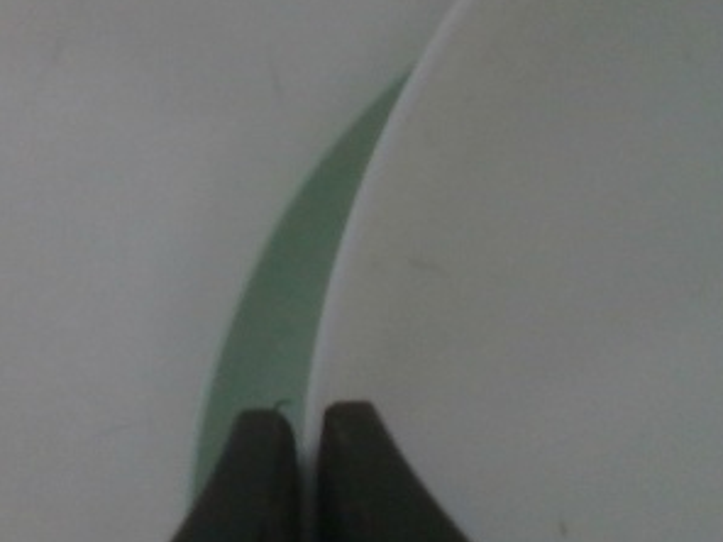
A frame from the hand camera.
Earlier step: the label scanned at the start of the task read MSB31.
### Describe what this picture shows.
A blurry close-up shows two dark gripper fingers at the bottom, on either side of the pale curved edge of a whitish surface, with a green crescent and another pale surface to the left.

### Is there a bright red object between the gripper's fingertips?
No, there is no bright red object between the fingertips.

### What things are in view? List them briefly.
Two dark gripper fingers, pale surfaces, a curved edge, a green crescent

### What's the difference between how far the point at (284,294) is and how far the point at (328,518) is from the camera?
89 mm

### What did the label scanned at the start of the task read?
The label read MSB31.

